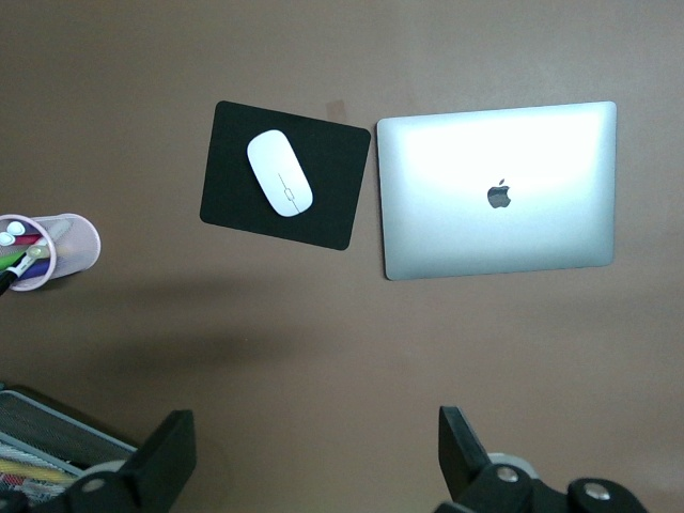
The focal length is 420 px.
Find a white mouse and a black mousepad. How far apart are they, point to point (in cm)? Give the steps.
White mouse: at (276, 168), depth: about 52.3 cm
Black mousepad: at (331, 150), depth: about 53.9 cm
Gap across the image: about 7.5 cm
Depth gap = 53.9 - 52.3 = 1.6 cm
Distance = sqrt(gap across the image^2 + depth gap^2) = sqrt(7.5^2 + 1.6^2) = 7.7 cm
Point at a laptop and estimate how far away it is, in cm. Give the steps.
Position in the image: (490, 191)
Edge pixels: (381, 199), (613, 183)
Size in the image = sqrt((613 - 381)^2 + (199 - 183)^2) = 233 px
Actual size: about 30.0 cm
Depth = focal length * actual size / size in the image = 420 * 30.0 / 233 = 54.1 cm
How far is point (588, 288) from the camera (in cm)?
55.8
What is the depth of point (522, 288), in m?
0.561
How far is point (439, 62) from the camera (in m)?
0.519
